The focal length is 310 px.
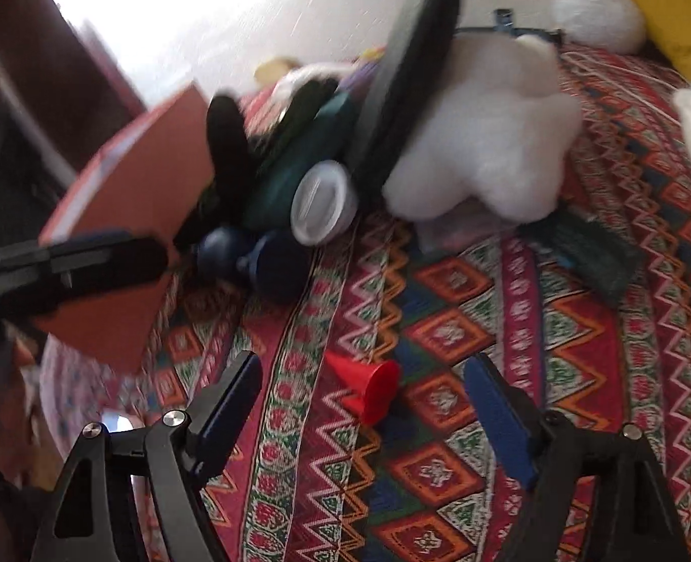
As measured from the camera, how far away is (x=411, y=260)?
20.4cm

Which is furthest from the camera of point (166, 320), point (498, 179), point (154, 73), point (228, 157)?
point (154, 73)

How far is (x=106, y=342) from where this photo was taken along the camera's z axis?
8.20 inches

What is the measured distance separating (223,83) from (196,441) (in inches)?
33.49

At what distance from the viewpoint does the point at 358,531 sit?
126 mm

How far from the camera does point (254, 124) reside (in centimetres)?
44.6

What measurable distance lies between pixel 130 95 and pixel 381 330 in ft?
3.513

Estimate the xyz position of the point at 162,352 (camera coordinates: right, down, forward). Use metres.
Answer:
(-0.170, 0.067, 0.247)

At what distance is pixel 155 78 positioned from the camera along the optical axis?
0.641 m

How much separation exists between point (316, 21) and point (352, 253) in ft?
1.887

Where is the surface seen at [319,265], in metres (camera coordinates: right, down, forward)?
(-0.019, -0.012, 0.230)

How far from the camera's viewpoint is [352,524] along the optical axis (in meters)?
0.129

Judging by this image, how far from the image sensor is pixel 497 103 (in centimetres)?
14.2

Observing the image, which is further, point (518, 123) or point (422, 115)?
point (422, 115)

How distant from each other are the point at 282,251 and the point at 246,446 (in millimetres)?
133

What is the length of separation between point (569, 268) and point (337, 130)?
7.87 inches

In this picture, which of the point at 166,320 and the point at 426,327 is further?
the point at 166,320

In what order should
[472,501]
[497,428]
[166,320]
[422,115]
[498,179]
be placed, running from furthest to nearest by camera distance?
[166,320] → [422,115] → [498,179] → [472,501] → [497,428]

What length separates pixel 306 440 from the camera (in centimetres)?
16.4

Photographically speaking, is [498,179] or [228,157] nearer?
[498,179]

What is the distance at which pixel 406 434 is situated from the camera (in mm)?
148

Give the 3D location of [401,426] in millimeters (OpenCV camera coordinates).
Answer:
(29, 78, 151)

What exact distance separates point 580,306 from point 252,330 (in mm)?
221
